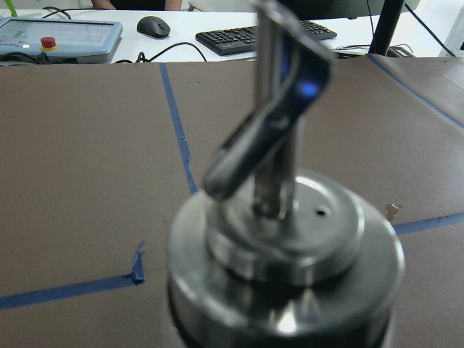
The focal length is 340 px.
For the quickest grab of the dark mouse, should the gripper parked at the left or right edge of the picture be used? left
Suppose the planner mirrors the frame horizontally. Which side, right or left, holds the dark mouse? right
